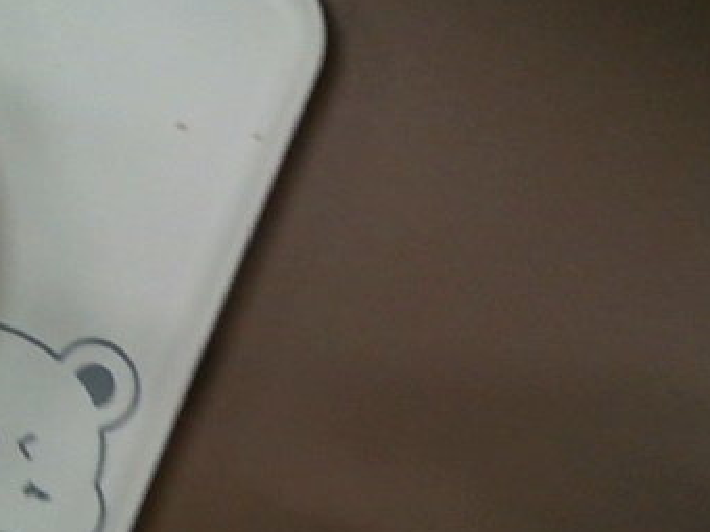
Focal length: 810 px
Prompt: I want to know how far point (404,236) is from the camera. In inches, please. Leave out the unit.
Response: 11.5

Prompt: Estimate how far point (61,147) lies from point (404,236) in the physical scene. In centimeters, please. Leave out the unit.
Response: 13.3

